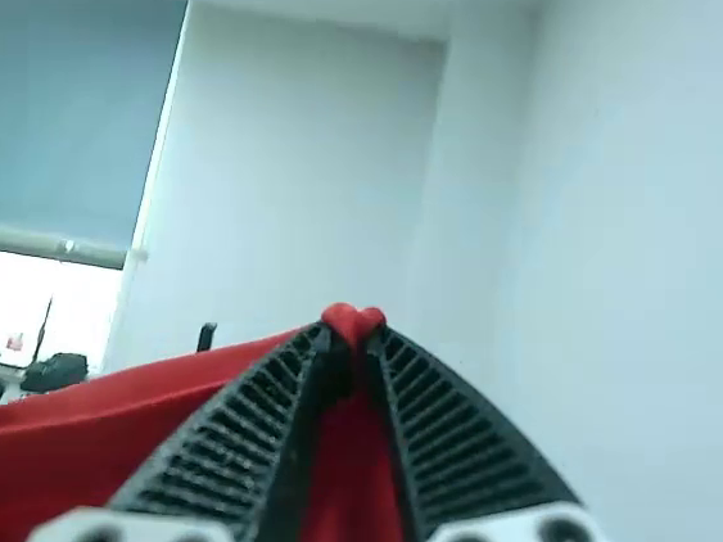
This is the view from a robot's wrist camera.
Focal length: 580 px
How far away from the viewer does the spot at pixel column 263, row 288 sit?
(A) 203 centimetres
(B) 419 centimetres
Answer: (A)
What's the z-distance of the plain pale wall at pixel column 352, row 167 from the camera?
(A) 25 centimetres
(B) 209 centimetres
(C) 51 centimetres
(D) 103 centimetres
Answer: (B)
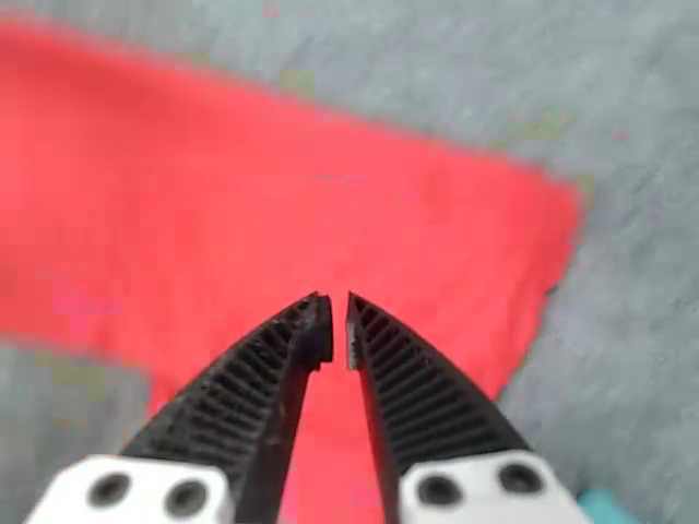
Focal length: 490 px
How far away from the viewer does the red cloth at pixel column 220, row 186 sit?
(A) 105 centimetres
(B) 49 centimetres
(C) 226 centimetres
(D) 23 centimetres
Answer: (D)
What's the z-distance of the spot at pixel column 209, row 182 from the camera?
(A) 7 centimetres
(B) 13 centimetres
(C) 23 centimetres
(D) 41 centimetres
Answer: (C)
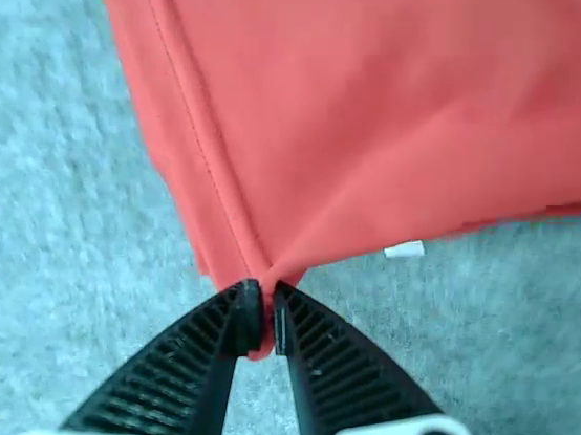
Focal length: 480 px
How far away from the viewer does the spot at pixel column 520, row 361 sit?
(A) 36 centimetres
(B) 10 centimetres
(C) 5 centimetres
(D) 18 centimetres
Answer: (D)
What's the z-distance of the spot at pixel column 71, row 210 from the camera?
(A) 38 centimetres
(B) 18 centimetres
Answer: (B)
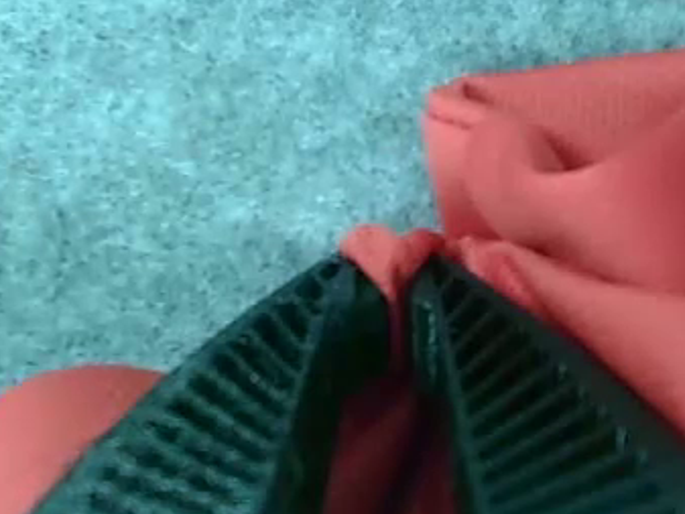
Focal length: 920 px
How far away from the viewer does the spot at pixel column 59, row 133 sit?
(A) 14 centimetres
(B) 7 centimetres
(C) 3 centimetres
Answer: (A)
What's the z-distance of the spot at pixel column 3, row 153 from the camera?
(A) 27 centimetres
(B) 15 centimetres
Answer: (B)
